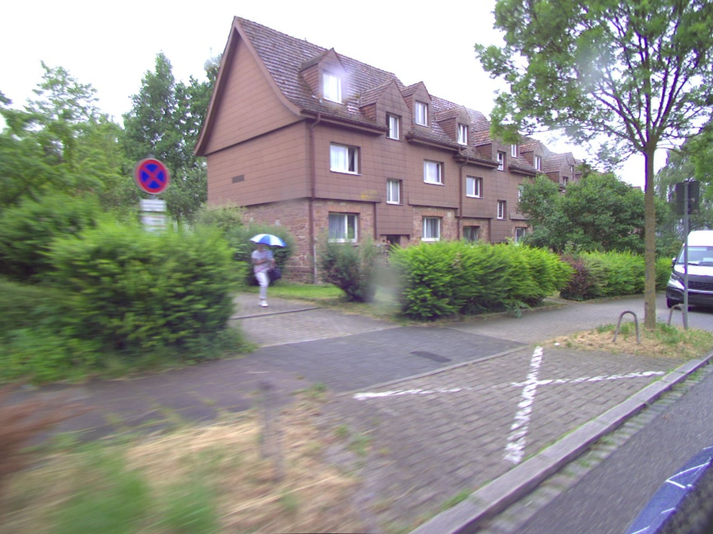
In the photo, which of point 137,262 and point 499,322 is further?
point 499,322

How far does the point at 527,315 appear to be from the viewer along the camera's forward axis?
37.0 ft

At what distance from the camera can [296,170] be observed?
16557 mm

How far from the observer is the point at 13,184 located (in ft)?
35.3

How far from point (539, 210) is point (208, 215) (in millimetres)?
16366

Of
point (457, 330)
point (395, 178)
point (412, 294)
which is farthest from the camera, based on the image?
point (395, 178)

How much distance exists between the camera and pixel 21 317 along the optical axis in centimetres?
509

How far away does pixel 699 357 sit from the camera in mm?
7356

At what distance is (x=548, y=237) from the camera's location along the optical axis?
21.8 metres

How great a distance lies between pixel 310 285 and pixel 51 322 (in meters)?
10.3

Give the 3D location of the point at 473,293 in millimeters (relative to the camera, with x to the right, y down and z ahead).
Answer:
(2623, 588, 10227)

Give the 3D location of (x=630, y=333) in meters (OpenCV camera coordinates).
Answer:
(5.01, 1.17, 8.53)

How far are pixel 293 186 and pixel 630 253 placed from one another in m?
13.7

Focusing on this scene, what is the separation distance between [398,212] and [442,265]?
10945 mm

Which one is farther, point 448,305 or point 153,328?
point 448,305

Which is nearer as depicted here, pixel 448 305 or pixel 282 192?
pixel 448 305

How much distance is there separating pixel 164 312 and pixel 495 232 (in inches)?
912

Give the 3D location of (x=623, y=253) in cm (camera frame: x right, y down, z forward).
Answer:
(1067, -52, 1860)

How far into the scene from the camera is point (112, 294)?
16.7 ft

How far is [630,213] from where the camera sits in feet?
65.7

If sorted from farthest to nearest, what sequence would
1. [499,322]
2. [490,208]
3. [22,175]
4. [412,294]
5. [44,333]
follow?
[490,208] → [22,175] → [499,322] → [412,294] → [44,333]

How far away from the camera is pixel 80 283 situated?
16.2 feet

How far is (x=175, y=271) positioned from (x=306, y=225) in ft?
36.6
